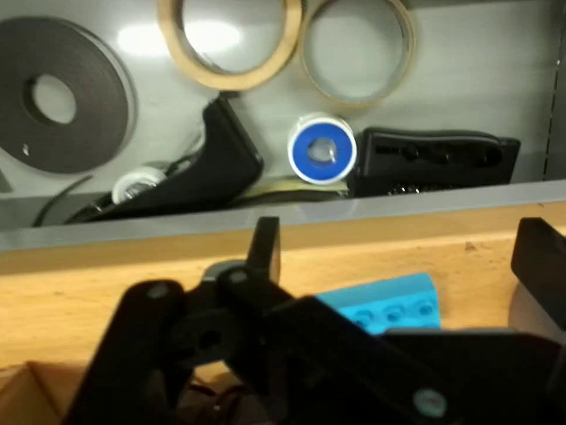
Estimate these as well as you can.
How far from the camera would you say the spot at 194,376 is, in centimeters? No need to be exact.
About 26 cm.
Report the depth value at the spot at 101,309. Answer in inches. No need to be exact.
About 10 in.
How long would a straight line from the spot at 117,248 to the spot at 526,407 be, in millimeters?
About 236 mm.
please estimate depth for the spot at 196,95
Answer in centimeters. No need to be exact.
About 34 cm.
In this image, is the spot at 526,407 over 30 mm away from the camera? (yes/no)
Yes.
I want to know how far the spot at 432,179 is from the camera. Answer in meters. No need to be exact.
About 0.34 m.
